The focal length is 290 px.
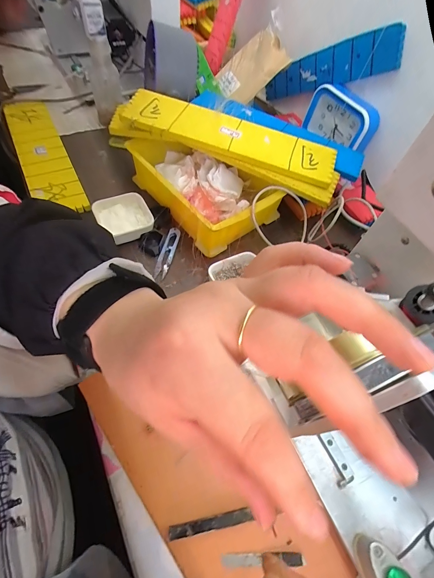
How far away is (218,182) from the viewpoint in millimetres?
499

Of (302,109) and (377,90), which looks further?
(302,109)

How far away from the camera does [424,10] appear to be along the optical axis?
0.419m

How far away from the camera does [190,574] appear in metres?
0.261

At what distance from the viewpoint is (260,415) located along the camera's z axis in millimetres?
96

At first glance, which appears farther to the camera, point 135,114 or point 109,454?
point 135,114

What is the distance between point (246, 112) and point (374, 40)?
0.231 meters

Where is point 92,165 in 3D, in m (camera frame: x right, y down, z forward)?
(-0.257, -0.254, 0.588)

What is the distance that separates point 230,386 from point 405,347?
6.1 cm

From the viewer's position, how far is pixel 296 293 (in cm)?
11.0

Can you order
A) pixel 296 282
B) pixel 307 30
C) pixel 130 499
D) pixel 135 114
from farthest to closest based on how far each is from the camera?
pixel 307 30 > pixel 135 114 > pixel 130 499 > pixel 296 282

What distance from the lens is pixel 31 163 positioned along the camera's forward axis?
0.533m

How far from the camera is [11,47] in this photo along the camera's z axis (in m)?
0.768

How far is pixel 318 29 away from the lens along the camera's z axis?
656 mm

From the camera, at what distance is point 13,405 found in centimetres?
31.4

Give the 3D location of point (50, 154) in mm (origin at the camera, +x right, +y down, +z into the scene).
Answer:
(-314, -252, 537)

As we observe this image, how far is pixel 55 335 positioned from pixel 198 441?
0.119 metres

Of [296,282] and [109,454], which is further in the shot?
[109,454]

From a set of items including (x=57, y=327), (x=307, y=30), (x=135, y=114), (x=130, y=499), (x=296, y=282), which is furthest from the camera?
(x=307, y=30)

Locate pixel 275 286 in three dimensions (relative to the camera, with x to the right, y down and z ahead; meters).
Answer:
(0.023, -0.001, 0.112)

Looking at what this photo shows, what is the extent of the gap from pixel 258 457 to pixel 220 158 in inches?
18.30

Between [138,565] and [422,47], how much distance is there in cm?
76.4

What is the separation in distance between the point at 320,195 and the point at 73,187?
0.420 meters
